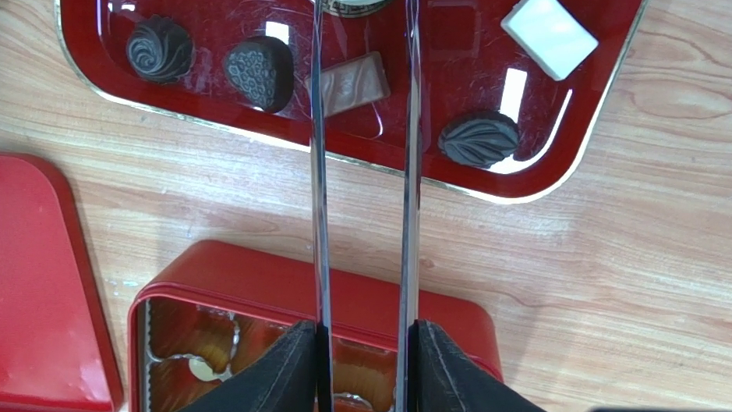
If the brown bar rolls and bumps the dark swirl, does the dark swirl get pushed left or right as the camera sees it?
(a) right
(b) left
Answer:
b
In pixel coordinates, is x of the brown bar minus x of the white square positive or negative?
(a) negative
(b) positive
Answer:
a
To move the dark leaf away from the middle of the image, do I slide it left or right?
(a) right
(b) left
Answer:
a
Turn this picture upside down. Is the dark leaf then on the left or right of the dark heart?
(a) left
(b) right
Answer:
a
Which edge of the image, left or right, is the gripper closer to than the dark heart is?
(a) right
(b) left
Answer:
a
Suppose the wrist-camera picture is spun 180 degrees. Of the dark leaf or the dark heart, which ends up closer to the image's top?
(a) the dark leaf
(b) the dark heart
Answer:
a
